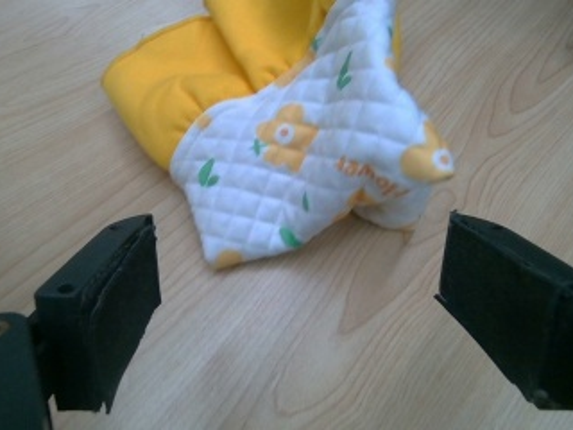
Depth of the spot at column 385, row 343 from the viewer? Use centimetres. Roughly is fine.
Roughly 17 cm from the viewpoint.

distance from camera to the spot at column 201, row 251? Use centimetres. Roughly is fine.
18 cm.

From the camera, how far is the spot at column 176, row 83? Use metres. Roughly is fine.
0.19 m, roughly.

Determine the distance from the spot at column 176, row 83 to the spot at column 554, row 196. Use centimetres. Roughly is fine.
Estimated: 21 cm.

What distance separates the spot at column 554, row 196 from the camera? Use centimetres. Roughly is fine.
Maybe 22 cm.

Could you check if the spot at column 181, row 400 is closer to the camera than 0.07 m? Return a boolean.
False

